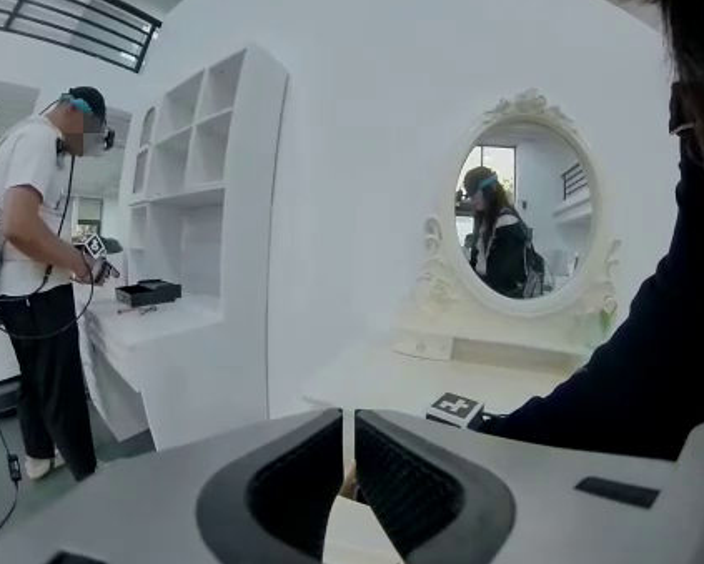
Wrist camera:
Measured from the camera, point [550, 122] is 22 in away.
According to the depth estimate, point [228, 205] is 33 in from the camera.
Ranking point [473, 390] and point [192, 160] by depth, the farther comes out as point [192, 160].
